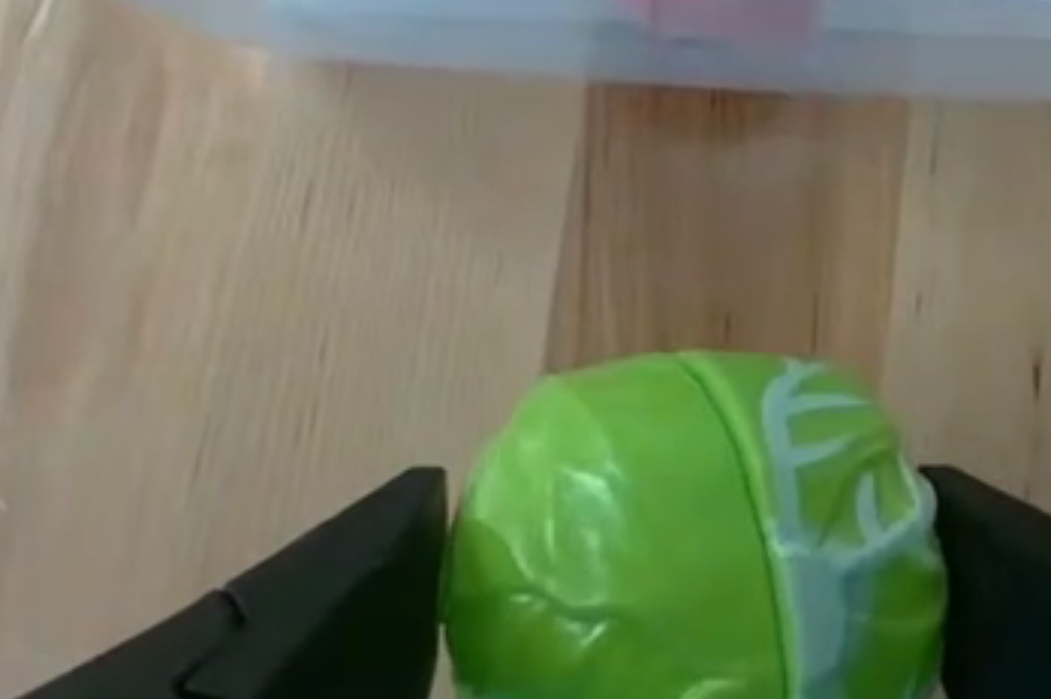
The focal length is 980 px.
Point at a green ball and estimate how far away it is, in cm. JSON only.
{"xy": [694, 586], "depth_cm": 8.8}
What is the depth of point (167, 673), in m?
0.062
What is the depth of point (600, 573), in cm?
8.9
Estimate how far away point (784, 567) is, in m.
0.088
